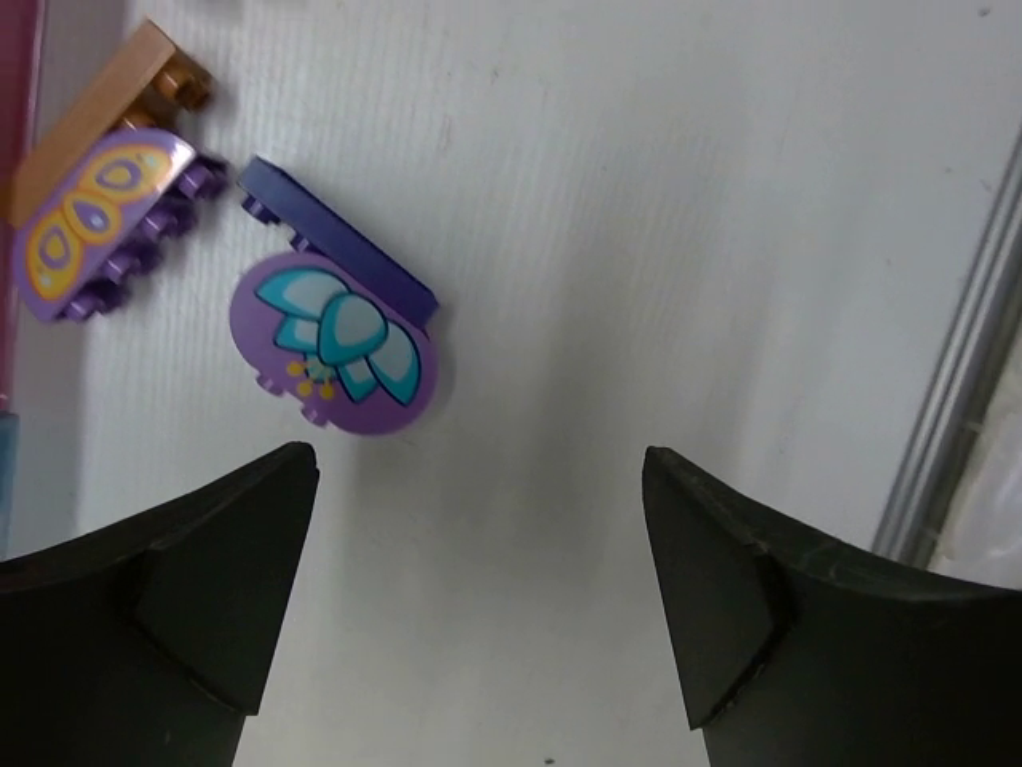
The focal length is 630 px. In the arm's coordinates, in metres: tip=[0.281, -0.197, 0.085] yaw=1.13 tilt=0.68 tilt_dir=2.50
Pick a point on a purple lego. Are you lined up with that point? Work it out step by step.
Purple lego: at (130, 198)
Going straight down, the gripper lands at: (451, 390)
Offset right in the picture ~ -0.087 m
Offset up in the picture ~ 0.062 m
Picture right, in the arm's axes = (cos(yaw), sin(yaw)) = (cos(1.13), sin(1.13)) = (0.427, 0.904)
Picture up, in the arm's axes = (-sin(yaw), cos(yaw)) = (-0.904, 0.427)
Move = offset right * picture right + offset up * picture up = -0.087 * (0.427, 0.904) + 0.062 * (-0.904, 0.427) = (-0.093, -0.052) m
New position = tip + move = (0.281, -0.197) + (-0.093, -0.052) = (0.188, -0.249) m
Length of the move = sqrt((-0.093)**2 + (-0.052)**2) = 0.107 m
Lined up (within 0.02 m)? 0.107 >= 0.02, so no
